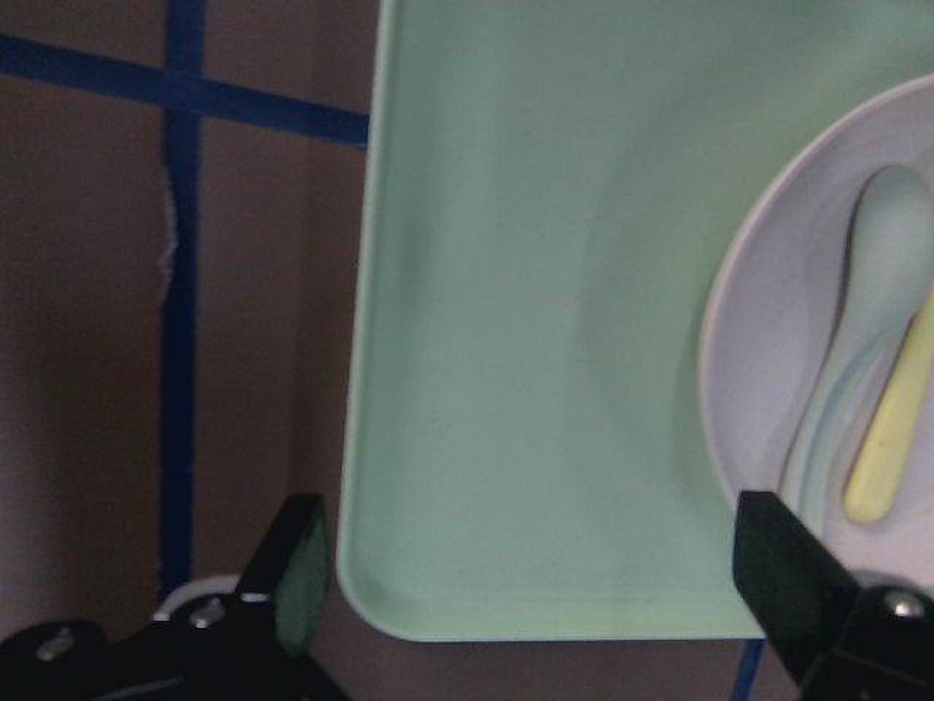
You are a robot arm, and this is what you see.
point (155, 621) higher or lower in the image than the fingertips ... lower
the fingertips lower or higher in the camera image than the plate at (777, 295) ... lower
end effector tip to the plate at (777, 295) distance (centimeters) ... 14.6
